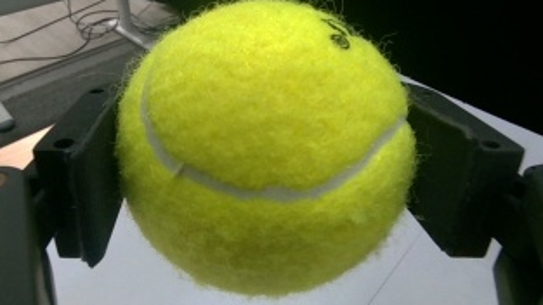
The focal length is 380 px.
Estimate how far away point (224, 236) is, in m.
0.08
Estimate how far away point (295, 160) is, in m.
0.07
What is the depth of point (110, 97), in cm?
9.9
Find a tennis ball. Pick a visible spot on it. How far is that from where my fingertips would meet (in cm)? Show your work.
Where the fingertips would meet: pixel (248, 122), depth ≈ 10.8 cm
Tennis ball: pixel (264, 148), depth ≈ 7.4 cm
Forward = object depth - fingertip depth = 7.4 - 10.8 = -3.4 cm
Right of the fingertips ≈ 0.2 cm
Down from the fingertips ≈ 0.7 cm
Straight-line distance = √(forward² + right² + down²) = √((-3.4)² + 0.2² + 0.7²) = 3.5 cm
